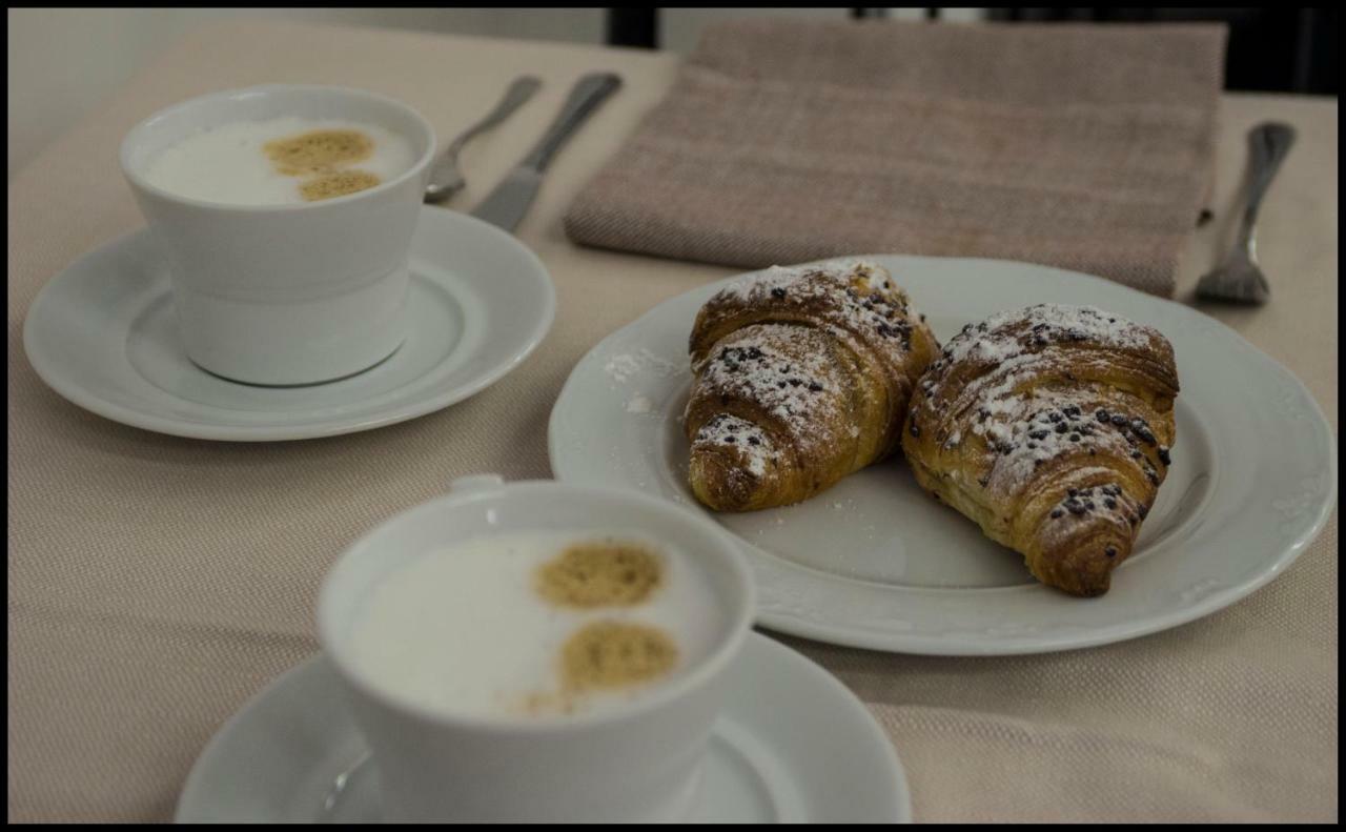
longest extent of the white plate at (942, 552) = 9.0 inches
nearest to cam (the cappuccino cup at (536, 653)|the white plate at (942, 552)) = The cappuccino cup
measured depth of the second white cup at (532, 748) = 18.8 inches
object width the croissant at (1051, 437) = 3.2 inches
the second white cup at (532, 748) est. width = 3.5 inches
